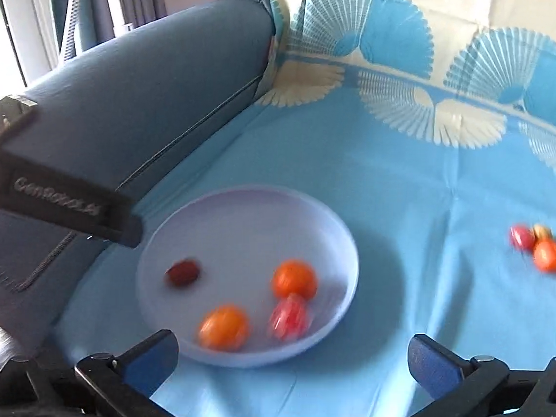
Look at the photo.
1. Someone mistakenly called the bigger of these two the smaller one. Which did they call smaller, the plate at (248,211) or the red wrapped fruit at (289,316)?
the plate
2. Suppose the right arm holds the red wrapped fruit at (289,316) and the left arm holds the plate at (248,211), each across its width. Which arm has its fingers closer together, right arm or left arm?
right arm
